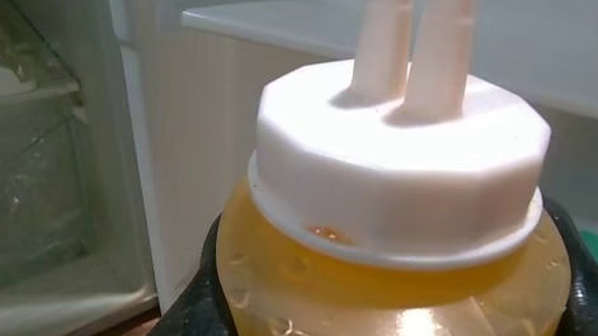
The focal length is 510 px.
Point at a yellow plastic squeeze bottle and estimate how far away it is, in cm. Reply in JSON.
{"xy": [394, 260], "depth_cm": 5.6}
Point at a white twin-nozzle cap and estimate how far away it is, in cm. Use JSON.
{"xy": [391, 164], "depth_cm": 5.4}
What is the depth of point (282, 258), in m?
0.06
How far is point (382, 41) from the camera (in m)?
0.06
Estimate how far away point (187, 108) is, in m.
0.32
